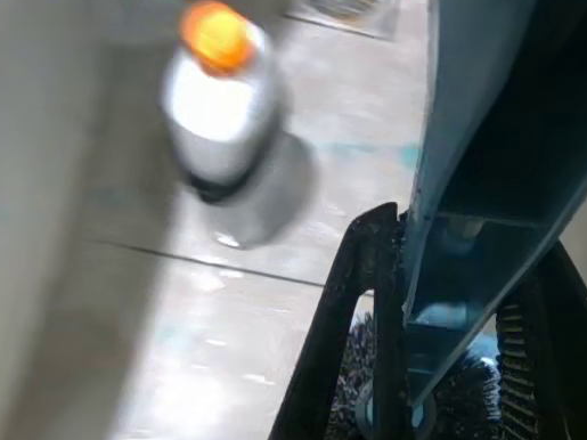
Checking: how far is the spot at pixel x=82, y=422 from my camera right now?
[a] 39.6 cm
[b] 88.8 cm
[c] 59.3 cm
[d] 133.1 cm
[c] 59.3 cm
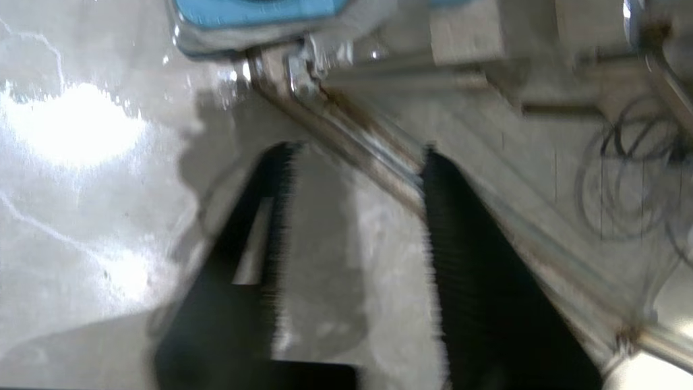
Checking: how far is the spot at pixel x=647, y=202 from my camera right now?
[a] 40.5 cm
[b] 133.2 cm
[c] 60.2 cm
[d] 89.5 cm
[c] 60.2 cm
